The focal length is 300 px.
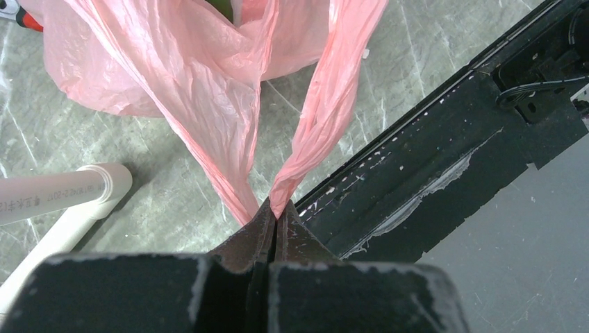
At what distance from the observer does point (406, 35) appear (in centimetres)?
29.4

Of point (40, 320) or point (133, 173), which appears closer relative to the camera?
point (40, 320)

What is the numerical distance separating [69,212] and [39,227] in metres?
0.058

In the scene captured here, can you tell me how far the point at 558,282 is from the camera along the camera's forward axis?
32.1 cm

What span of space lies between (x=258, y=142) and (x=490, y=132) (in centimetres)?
23.6

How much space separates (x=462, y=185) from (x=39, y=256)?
15.89 inches

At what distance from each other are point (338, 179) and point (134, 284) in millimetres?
276

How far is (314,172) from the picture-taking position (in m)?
0.300

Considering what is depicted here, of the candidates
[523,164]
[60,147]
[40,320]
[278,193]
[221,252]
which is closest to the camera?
[40,320]

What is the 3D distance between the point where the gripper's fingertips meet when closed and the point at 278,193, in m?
0.023

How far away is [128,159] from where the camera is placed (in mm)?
287

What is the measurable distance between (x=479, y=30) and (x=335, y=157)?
19.3cm

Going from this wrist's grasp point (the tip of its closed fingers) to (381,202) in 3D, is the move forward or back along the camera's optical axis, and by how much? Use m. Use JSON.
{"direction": "forward", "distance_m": 0.154}

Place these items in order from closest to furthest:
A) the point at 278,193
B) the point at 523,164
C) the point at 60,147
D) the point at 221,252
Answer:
the point at 221,252 < the point at 278,193 < the point at 60,147 < the point at 523,164

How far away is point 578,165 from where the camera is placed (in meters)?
0.311

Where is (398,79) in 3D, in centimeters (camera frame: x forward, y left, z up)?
(29.7, -10.4, 8.9)

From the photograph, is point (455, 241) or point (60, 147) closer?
point (60, 147)

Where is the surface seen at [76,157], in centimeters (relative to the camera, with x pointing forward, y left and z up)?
(28.3, 20.7, 1.1)

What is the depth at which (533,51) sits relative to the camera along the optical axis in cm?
29.4

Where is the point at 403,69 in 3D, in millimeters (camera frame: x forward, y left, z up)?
(296, -110, 98)

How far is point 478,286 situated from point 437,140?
16.4 cm

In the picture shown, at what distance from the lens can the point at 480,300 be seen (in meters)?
0.317

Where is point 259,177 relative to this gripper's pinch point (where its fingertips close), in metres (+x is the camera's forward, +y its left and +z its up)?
(0.147, 0.028, 0.009)

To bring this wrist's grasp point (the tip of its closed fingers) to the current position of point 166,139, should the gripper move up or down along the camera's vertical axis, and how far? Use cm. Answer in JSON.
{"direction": "up", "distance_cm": 4.6}

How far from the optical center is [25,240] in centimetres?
28.7

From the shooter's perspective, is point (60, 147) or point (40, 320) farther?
point (60, 147)

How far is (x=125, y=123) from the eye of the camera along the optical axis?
284 mm
